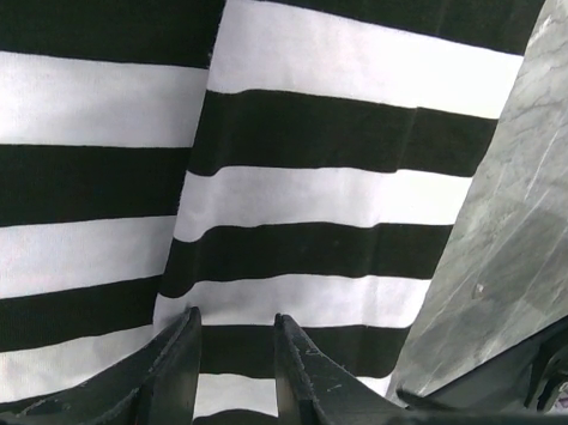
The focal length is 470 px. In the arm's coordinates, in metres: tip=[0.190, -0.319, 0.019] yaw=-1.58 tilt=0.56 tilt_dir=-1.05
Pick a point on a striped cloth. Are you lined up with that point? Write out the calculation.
Striped cloth: at (108, 155)
Spot straight below the gripper: (230, 314)
Error right in the image ≈ -0.029 m
Error up in the image ≈ 0.059 m
Image right, in the arm's axes = (cos(yaw), sin(yaw)) = (cos(-1.58), sin(-1.58)) = (-0.009, -1.000)
Image up, in the arm's axes = (-sin(yaw), cos(yaw)) = (1.000, -0.009)
Move = error right * image right + error up * image up = -0.029 * (-0.009, -1.000) + 0.059 * (1.000, -0.009) = (0.059, 0.028) m
New position = tip + move = (0.190, -0.319) + (0.059, 0.028) = (0.249, -0.291) m
Length of the move = sqrt(0.059^2 + 0.028^2) = 0.065 m
Lined up (within 0.02 m)? 0.065 >= 0.02, so no
